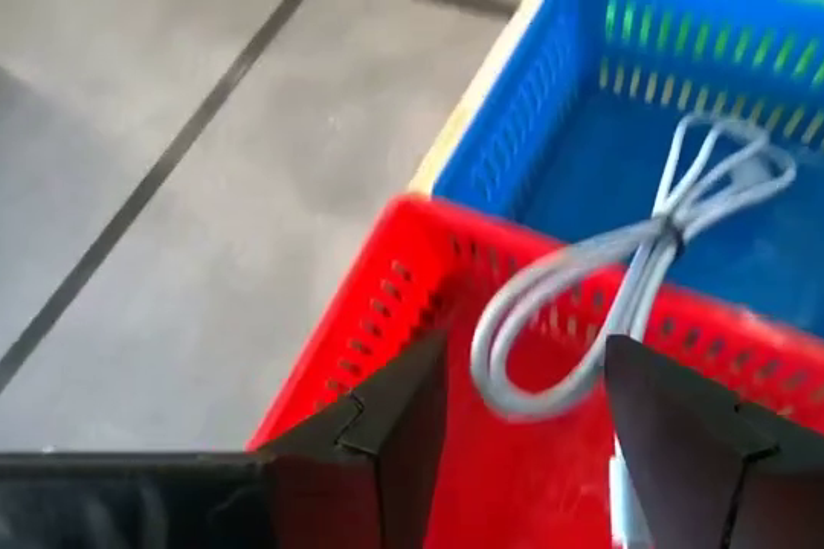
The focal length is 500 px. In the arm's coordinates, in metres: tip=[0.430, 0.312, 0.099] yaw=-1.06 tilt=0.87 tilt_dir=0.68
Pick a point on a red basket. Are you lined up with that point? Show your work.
Red basket: pixel (522, 490)
Going straight down, the gripper lands at: (558, 432)
Error right in the image ~ -0.013 m
Error up in the image ~ -0.018 m
Image right, in the arm's axes = (cos(yaw), sin(yaw)) = (cos(-1.06), sin(-1.06)) = (0.489, -0.872)
Image up, in the arm's axes = (-sin(yaw), cos(yaw)) = (0.872, 0.489)
Move = error right * image right + error up * image up = -0.013 * (0.489, -0.872) + (-0.018) * (0.872, 0.489) = (-0.022, 0.003) m
Target = tip + move = (0.430, 0.312) + (-0.022, 0.003) = (0.408, 0.315) m
Length of the move = sqrt((-0.022)**2 + 0.003**2) = 0.022 m
Lined up (within 0.02 m)? 0.022 >= 0.02, so no
